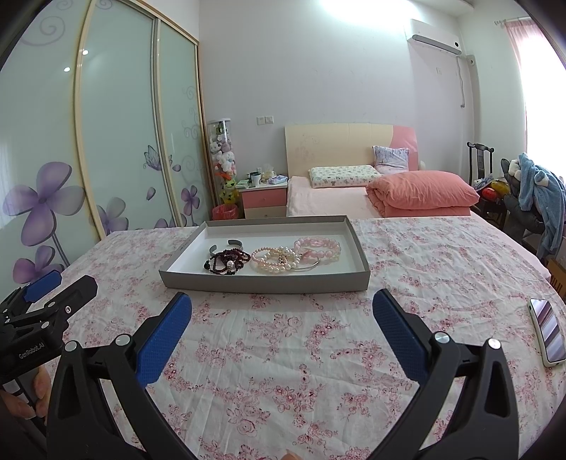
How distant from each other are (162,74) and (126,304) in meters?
1.829

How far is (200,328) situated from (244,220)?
0.925 feet

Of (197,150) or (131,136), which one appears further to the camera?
(197,150)

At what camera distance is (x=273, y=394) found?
0.539 ft

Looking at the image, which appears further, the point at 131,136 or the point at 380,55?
the point at 380,55

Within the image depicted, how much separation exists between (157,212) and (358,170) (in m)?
1.781

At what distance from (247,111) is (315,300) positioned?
2.270m

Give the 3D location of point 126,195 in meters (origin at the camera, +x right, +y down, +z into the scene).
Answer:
(-0.950, -0.206, 1.073)

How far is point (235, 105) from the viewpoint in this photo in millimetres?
2032

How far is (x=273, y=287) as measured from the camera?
294 millimetres

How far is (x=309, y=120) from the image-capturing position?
207.7cm

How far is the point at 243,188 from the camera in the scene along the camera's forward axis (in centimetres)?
204.1

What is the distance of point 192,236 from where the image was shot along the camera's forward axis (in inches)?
17.04

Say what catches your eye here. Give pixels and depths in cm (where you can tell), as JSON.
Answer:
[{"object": "phone", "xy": [547, 331]}, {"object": "shallow grey tray", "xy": [265, 284], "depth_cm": 29.2}, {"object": "grey open bangle", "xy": [237, 242]}]

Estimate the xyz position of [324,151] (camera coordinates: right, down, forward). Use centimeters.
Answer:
(43.5, -80.0, 212.5)

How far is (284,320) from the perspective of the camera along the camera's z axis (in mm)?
256

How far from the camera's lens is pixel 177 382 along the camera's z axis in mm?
170

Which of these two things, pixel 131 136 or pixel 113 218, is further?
pixel 131 136
